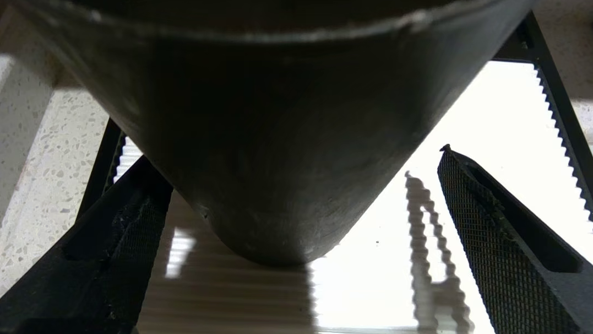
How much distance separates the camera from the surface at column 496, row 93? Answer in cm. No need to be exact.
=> ~18 centimetres.
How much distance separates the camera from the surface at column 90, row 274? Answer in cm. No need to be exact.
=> ~7 centimetres.
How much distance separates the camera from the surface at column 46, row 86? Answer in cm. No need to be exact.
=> ~24 centimetres.
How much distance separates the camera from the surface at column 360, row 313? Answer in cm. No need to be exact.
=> ~12 centimetres.
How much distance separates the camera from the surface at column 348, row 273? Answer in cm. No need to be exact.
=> ~13 centimetres.
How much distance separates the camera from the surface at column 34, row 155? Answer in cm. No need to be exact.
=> ~22 centimetres.
